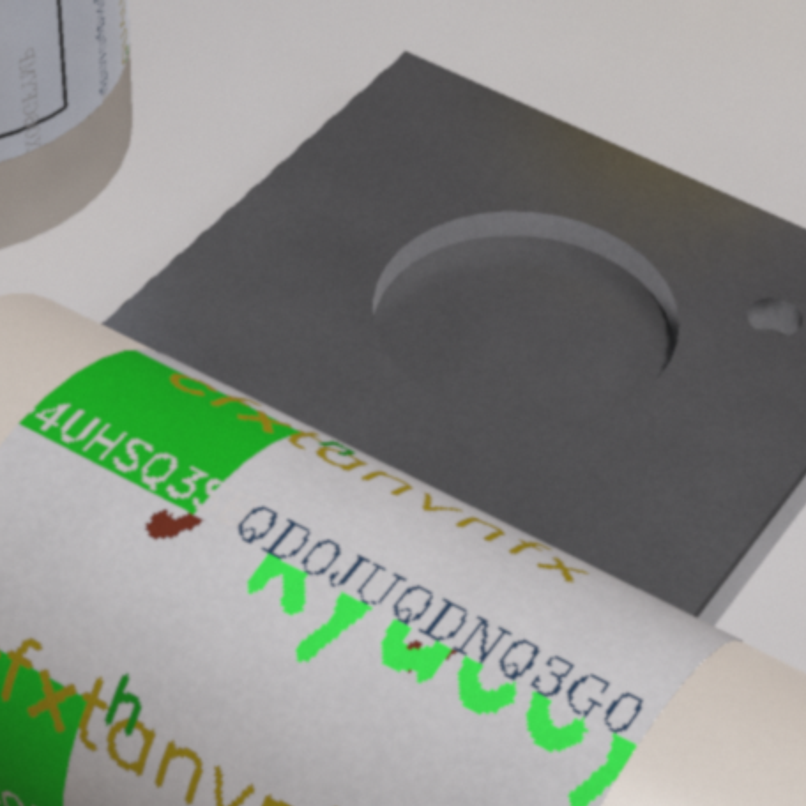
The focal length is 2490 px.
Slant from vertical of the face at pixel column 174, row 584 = 67 degrees
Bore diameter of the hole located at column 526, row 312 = 3.9 cm
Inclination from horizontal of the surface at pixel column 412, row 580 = 4 degrees
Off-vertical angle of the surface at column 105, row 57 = 0 degrees
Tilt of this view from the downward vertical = 45 degrees
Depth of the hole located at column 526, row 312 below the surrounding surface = 0.4 cm
